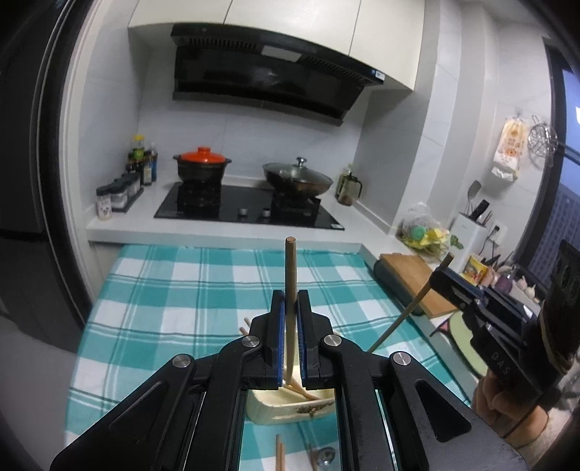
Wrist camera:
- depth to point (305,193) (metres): 0.913
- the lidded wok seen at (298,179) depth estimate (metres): 0.849
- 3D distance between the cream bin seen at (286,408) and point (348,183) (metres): 1.184
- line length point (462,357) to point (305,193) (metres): 0.814
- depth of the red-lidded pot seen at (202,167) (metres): 0.774
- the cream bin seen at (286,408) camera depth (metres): 0.231
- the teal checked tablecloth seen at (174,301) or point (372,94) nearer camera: teal checked tablecloth seen at (174,301)
